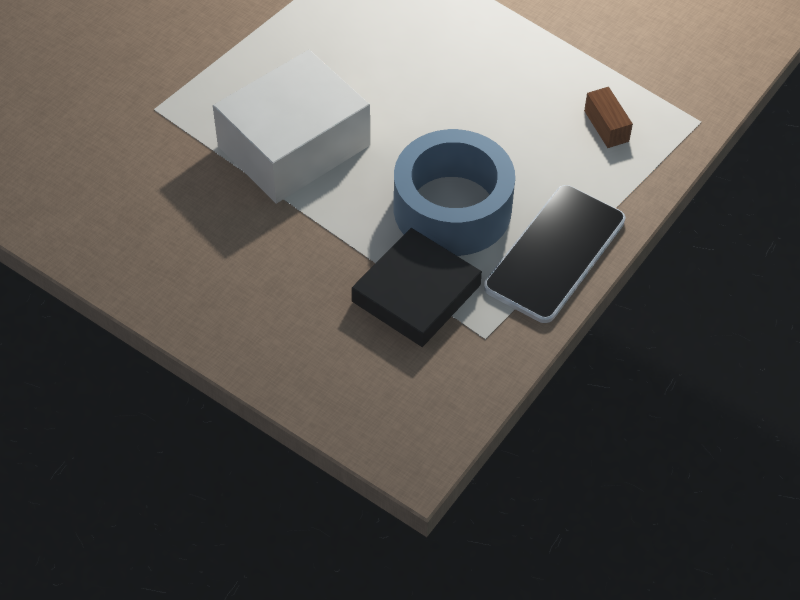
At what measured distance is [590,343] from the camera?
241.7 cm

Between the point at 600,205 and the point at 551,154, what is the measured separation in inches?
3.10

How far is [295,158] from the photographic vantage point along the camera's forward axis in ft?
4.55

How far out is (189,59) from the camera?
1521 mm

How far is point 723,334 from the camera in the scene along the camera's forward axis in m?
2.43

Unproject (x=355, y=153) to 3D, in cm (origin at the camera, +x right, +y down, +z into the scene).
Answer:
(-4.1, -13.6, 144.8)

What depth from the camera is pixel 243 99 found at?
1.41 metres

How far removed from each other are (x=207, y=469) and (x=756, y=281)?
919mm

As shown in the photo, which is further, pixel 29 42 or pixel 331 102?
pixel 29 42

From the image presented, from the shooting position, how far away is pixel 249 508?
2.25 m

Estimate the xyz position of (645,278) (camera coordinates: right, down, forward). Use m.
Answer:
(0.392, -0.034, 2.491)

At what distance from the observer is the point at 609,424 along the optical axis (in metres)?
2.33

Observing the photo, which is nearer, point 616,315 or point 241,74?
point 241,74

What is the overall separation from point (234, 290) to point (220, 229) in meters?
0.07

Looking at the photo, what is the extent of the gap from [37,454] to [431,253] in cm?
112.4

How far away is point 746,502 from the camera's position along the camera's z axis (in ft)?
7.41

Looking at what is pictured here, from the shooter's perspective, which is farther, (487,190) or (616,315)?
(616,315)
